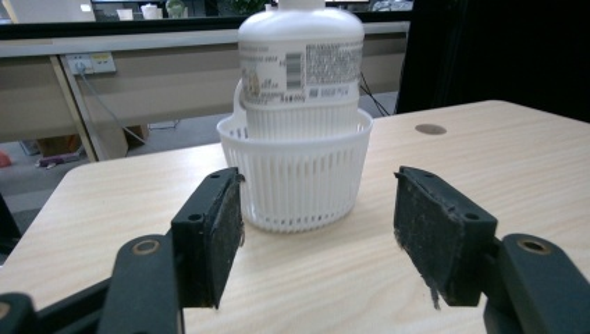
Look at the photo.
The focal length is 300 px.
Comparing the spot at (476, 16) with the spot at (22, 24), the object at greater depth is the spot at (476, 16).
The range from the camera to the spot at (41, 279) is 0.244 meters.
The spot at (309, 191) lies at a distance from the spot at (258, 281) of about 0.085 meters.
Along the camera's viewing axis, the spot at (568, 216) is 0.309 meters out.
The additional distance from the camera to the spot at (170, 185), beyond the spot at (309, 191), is 0.106 meters.
